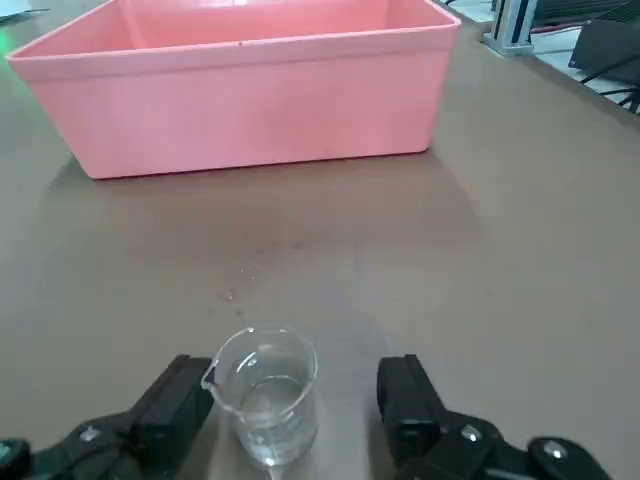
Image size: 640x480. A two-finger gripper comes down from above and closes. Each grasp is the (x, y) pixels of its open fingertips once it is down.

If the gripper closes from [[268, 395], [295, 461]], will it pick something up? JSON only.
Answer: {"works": true}

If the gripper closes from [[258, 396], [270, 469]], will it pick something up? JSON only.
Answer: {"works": true}

